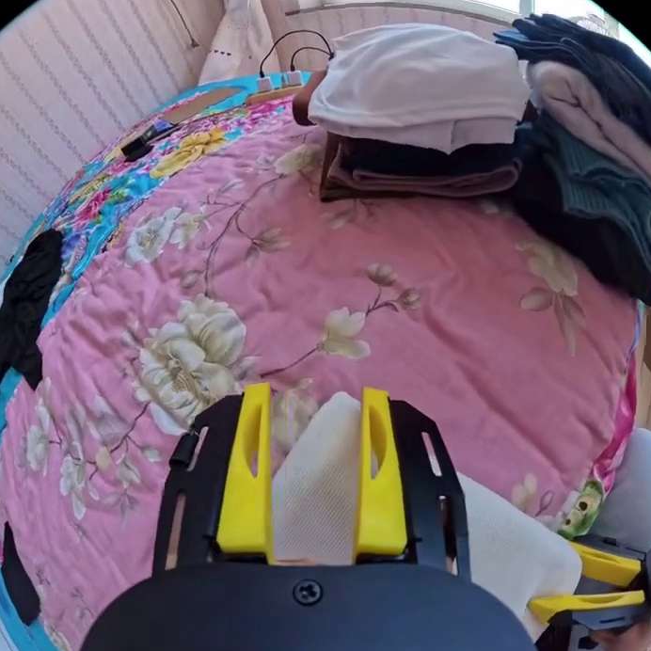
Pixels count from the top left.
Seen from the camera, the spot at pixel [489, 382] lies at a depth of 22.2cm.
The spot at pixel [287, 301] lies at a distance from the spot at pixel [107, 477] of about 33.2cm.
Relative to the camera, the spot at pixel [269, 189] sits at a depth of 39.2cm.
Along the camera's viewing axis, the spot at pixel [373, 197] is 36.1cm out.
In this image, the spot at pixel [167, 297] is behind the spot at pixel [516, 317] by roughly 8.3cm.
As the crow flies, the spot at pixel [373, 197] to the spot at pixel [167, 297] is 31.7cm.
